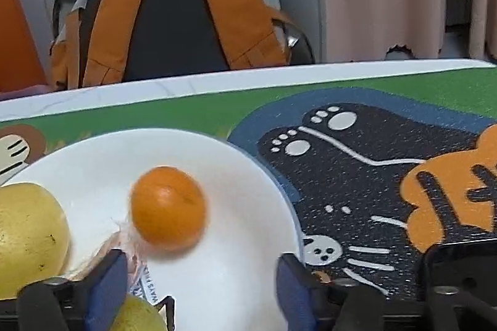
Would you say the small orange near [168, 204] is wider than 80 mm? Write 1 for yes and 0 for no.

0

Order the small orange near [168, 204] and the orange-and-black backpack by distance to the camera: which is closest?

small orange

